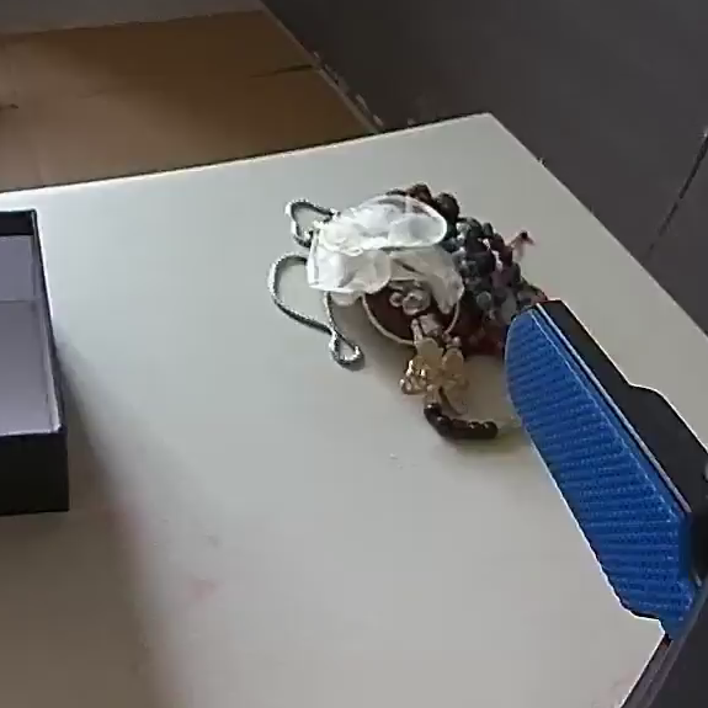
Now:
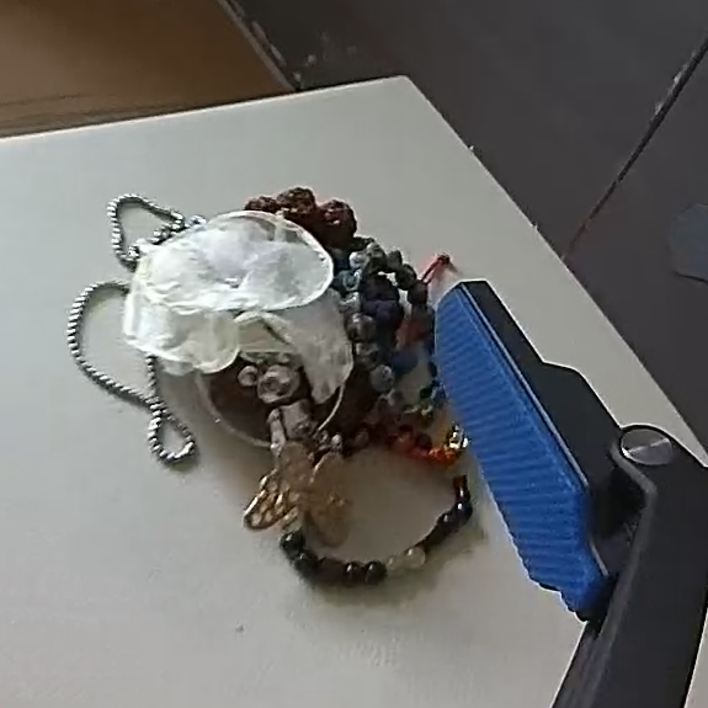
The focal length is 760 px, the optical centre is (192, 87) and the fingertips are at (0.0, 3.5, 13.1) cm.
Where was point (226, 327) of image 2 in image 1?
[382, 261]
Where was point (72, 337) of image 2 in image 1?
[273, 289]
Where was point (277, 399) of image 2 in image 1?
[416, 312]
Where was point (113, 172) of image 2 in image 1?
[281, 186]
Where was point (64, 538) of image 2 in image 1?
[278, 413]
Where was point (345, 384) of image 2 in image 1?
[460, 301]
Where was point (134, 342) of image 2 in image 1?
[317, 285]
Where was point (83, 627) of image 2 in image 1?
[295, 468]
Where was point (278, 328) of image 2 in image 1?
[412, 264]
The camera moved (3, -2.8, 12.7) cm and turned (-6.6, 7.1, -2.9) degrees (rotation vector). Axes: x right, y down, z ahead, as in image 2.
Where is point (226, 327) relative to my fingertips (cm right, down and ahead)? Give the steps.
Same point in image 1: (382, 261)
Lens distortion: small
Without the rotation = (382, 261) rotated by (6.6, -7.1, 2.9) degrees = (275, 175)
Parallax in y = 175 − 327 = -152 px
Pixels from centre = 175 − 87 = 88 px
Depth = (focal length × move down − pixels from centre × move ahead) / parallax = (760 × (-2.8) − 88 × 12.7) / (-152) = (-2128 − 1117.6) / (-152) = -3245.6 / (-152) = 21.4 cm
Right of the camera ≈ 1.0 cm
Down from the camera ≈ 7.0 cm
Offset = (right, down, depth) − fingertips = (1.0, 7.0, 21.4) − (0.0, 3.5, 13.1) = (1.0, 3.5, 8.3) cm
Between the fingers? no
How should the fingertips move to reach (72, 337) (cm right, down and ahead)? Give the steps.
Same point in image 1: (273, 289)
Lens distortion: small
Without the rotation = (273, 289) rotated by (6.6, -7.1, 2.9) degrees = (170, 198)
Parallax in y = 198 − 337 = -139 px
Pixels from centre = 198 − 87 = 111 px
Depth = (focal length × move down − pixels from centre × move ahead) / parallax = (760 × (-2.8) − 111 × 12.7) / (-139) = (-2128 − 1409.7) / (-139) = -3537.7 / (-139) = 25.5 cm
Right of the camera ≈ -4.2 cm
Down from the camera ≈ 8.8 cm
Offset = (right, down, depth) − fingertips = (-4.2, 8.8, 25.5) − (0.0, 3.5, 13.1) = (-4.2, 5.3, 12.4) cm
Between the fingers? no
